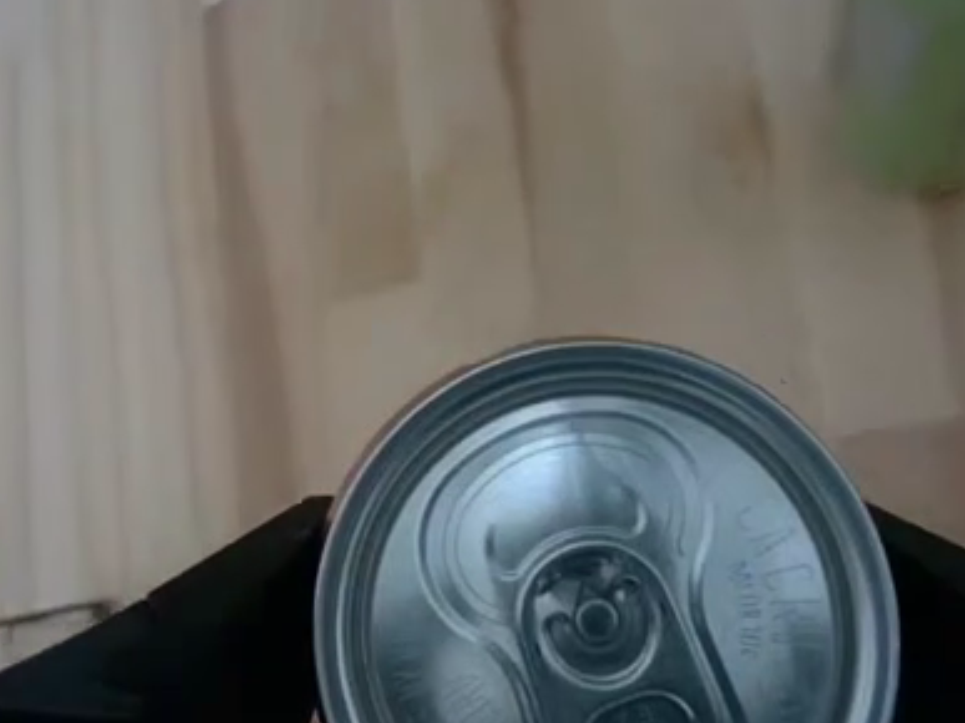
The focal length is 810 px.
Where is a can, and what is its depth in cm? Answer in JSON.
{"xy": [609, 644], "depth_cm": 7.8}
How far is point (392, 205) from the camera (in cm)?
33.1
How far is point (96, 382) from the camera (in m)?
0.37
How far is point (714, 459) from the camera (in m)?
0.08
